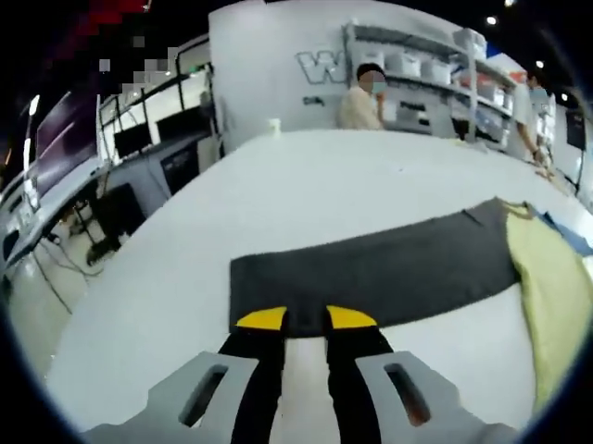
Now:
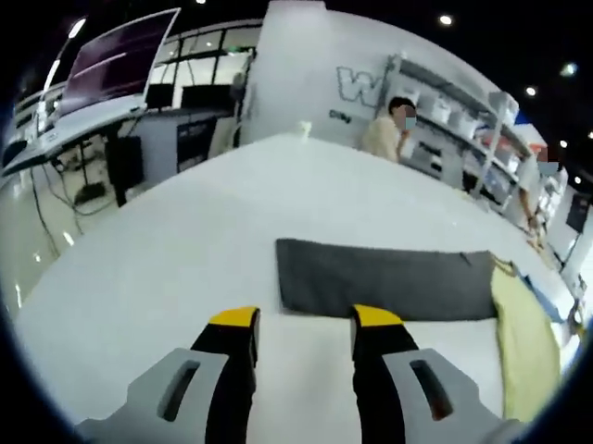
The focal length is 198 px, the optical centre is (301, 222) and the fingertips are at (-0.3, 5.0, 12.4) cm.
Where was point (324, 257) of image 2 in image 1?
[283, 267]
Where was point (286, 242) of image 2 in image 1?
[243, 261]
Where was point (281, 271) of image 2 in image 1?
[232, 300]
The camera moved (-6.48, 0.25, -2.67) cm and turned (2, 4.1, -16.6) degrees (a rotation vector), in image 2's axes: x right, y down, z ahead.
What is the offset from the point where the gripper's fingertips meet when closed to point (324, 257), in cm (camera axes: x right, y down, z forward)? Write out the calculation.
Same point in image 1: (283, 267)
Lens distortion: small
Corrected for the turn = (283, 267) rotated by (-2, -4.1, 16.6) degrees = (255, 266)
Shift in x = 255 - 324 = -69 px
Pixels from centre = 255 - 301 = -46 px
Depth = (focal length * move right - pixels from centre * move ahead) / shift = (198 * (-6.48) - (-46) * (-2.67)) / (-69) = (-1283.04 - 122.82) / (-69) = -1405.86 / (-69) = 20.4 cm
Right of the camera = (x - centre x) * depth / focal length = (324 - 301) * 20.4 / 198 = 2.4 cm
Down from the camera = (y - centre y) * depth / focal length = (257 - 222) * 20.4 / 198 = 3.6 cm
Offset = (right, down, depth) - fingertips = (2.4, 3.6, 20.4) - (-0.3, 5.0, 12.4) = (2.7, -1.4, 8.0) cm
Would closing now pinch that exact spot? no
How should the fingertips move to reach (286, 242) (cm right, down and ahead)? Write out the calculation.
Same point in image 1: (243, 261)
Lens distortion: small
Corrected for the turn = (243, 261) rotated by (-2, -4.1, 16.6) degrees = (217, 248)
Shift in x = 217 - 286 = -69 px
Pixels from centre = 217 - 301 = -84 px
Depth = (focal length * move right - pixels from centre * move ahead) / shift = (198 * (-6.48) - (-84) * (-2.67)) / (-69) = (-1283.04 - 224.28) / (-69) = -1507.32 / (-69) = 21.8 cm
Right of the camera = (x - centre x) * depth / focal length = (286 - 301) * 21.8 / 198 = -1.7 cm
Down from the camera = (y - centre y) * depth / focal length = (242 - 222) * 21.8 / 198 = 2.2 cm
Offset = (right, down, depth) - fingertips = (-1.7, 2.2, 21.8) - (-0.3, 5.0, 12.4) = (-1.4, -2.8, 9.4) cm
Would closing now pinch that exact spot? no
